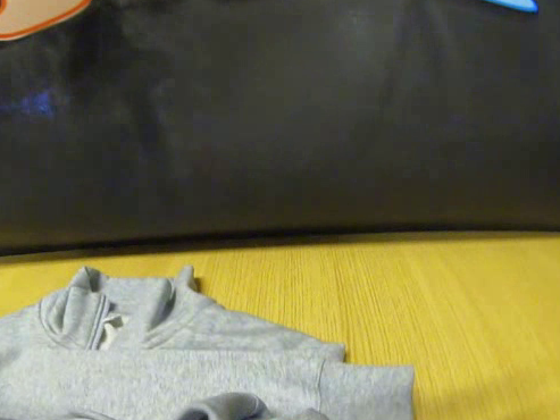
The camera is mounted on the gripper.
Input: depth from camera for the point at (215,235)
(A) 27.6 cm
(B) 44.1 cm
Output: (B) 44.1 cm
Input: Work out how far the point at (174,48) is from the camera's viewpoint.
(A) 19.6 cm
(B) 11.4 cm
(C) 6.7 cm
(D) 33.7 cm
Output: (D) 33.7 cm
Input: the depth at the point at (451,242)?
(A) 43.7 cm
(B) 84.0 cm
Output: (A) 43.7 cm
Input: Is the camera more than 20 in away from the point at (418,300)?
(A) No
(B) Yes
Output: (A) No
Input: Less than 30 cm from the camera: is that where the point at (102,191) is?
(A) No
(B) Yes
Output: (A) No
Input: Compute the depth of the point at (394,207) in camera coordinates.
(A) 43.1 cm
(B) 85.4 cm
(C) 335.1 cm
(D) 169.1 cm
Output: (A) 43.1 cm
